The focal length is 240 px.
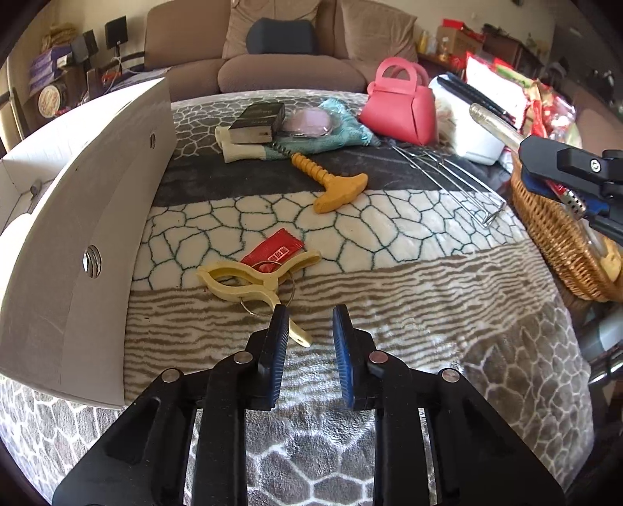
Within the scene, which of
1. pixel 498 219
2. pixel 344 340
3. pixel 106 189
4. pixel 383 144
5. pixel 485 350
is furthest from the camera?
pixel 383 144

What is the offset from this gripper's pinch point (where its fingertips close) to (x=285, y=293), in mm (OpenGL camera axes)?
(-16, 6, -31)

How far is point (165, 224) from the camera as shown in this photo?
0.619ft

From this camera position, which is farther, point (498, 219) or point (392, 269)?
point (498, 219)

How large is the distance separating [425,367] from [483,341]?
0.062 m

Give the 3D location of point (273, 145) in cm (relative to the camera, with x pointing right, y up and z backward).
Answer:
(-4.2, 12.2, -25.8)

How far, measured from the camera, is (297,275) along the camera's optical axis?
0.561 feet

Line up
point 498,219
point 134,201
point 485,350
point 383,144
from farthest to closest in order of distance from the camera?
point 383,144
point 498,219
point 134,201
point 485,350

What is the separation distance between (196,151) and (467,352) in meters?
0.359

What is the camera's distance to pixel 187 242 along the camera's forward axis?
0.586ft

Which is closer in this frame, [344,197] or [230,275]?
[230,275]

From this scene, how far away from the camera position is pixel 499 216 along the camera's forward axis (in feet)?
0.821

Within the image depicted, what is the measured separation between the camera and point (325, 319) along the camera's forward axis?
0.152 meters

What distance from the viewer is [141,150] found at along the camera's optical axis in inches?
6.53

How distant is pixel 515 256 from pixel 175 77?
1198 mm

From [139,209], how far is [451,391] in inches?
9.33

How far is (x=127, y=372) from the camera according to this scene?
0.357 feet

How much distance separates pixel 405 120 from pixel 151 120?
0.303 meters

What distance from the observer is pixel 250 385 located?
6.5 centimetres

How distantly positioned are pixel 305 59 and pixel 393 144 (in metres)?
0.914

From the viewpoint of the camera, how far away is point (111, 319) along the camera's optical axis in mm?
111

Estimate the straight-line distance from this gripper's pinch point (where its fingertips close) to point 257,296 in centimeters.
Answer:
4.1

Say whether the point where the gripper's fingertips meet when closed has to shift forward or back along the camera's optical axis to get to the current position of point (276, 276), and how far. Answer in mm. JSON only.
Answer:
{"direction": "forward", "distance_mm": 28}

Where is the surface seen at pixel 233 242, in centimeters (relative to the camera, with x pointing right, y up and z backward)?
(-6.0, 0.7, -18.4)

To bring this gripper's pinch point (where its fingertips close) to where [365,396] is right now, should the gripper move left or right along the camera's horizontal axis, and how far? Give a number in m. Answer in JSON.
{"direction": "right", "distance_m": 0.017}

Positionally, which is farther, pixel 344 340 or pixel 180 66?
pixel 180 66

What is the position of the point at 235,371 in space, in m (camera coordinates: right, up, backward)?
(-0.023, -0.037, -0.065)
